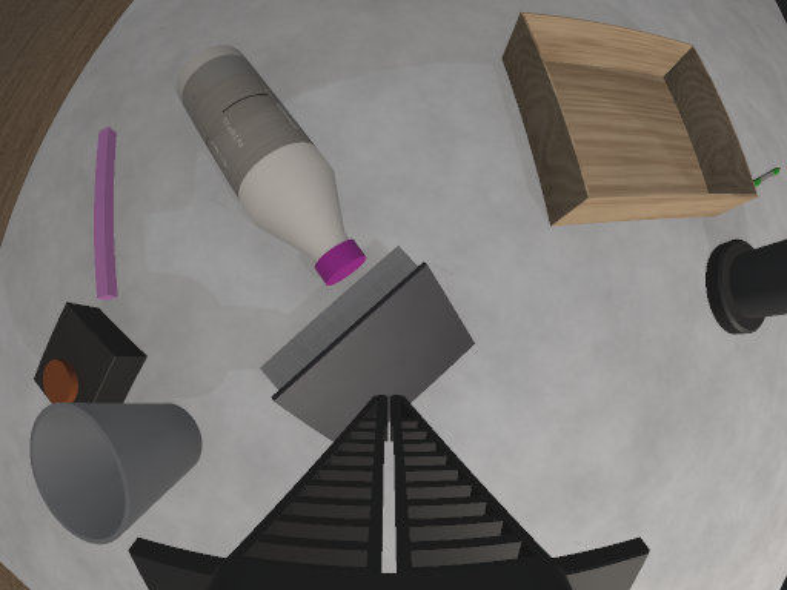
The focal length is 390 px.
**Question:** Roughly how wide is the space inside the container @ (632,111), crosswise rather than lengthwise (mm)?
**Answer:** 160 mm

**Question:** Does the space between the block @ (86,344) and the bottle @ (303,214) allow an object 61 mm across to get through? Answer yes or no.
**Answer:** yes

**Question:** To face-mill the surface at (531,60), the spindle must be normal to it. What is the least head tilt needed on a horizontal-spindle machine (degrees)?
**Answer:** 0 deg

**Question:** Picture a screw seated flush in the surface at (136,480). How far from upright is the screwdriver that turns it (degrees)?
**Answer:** 84 deg

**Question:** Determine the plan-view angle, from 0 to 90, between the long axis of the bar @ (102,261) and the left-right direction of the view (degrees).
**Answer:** 76 deg

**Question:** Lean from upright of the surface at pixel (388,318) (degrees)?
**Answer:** 47 deg

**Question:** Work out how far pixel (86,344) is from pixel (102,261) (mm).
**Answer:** 73 mm

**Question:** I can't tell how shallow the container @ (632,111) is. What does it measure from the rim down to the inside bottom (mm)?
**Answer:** 59 mm

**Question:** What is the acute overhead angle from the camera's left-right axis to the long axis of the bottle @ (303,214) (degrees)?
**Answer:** 54 deg

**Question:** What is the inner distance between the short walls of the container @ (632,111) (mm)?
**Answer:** 194 mm

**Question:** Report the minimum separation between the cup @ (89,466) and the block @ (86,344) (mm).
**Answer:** 19 mm

